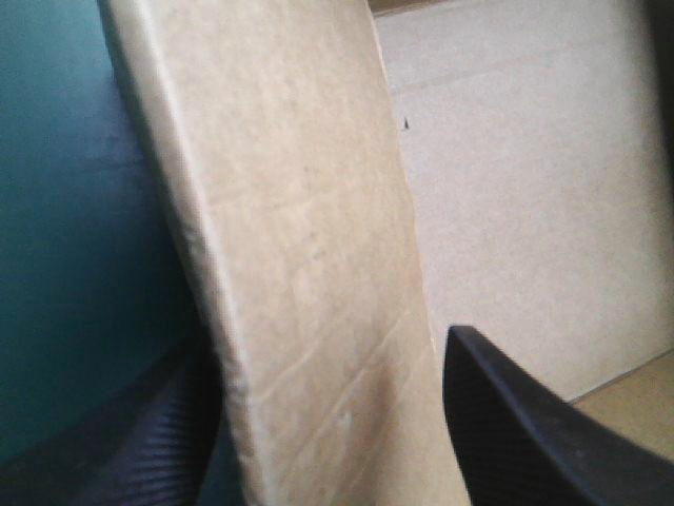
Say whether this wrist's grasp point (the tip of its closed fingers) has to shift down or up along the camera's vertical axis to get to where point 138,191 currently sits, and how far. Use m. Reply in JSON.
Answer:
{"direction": "up", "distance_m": 0.043}

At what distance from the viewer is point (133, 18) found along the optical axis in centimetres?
7.0

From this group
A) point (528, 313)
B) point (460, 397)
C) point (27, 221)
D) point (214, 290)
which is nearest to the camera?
point (214, 290)

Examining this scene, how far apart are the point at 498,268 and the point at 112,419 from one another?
16.4 cm

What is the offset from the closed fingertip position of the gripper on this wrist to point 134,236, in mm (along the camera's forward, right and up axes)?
(51, -66, 28)

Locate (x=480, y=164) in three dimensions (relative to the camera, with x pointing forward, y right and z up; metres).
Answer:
(0.205, 0.058, 0.024)

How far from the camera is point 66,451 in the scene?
0.070 metres

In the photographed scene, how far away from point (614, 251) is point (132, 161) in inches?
7.72

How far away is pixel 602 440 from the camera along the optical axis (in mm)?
73

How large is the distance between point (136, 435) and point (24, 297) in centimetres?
11.1

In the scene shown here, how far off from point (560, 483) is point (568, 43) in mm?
196

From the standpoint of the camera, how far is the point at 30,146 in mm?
163

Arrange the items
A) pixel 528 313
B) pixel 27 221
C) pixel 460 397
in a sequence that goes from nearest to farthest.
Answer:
pixel 460 397 < pixel 27 221 < pixel 528 313

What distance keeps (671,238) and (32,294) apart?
0.833ft

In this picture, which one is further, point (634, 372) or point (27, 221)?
point (634, 372)

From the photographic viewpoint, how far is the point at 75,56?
0.167 meters

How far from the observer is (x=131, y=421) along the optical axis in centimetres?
7.8

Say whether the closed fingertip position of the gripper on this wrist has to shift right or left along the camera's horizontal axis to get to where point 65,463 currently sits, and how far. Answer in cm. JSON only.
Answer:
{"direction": "left", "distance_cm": 3.5}

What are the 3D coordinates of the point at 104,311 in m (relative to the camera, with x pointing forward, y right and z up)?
(0.169, -0.073, -0.027)

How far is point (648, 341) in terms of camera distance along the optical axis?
9.13 inches

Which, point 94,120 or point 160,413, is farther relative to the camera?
point 94,120

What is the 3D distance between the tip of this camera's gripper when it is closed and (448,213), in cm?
9.9

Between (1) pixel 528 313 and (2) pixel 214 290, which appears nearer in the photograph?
(2) pixel 214 290

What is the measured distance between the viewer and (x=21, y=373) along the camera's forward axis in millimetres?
163

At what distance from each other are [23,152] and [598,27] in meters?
0.221

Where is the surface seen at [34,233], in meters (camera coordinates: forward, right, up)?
(0.162, -0.092, -0.002)

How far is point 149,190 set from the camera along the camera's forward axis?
0.171 metres
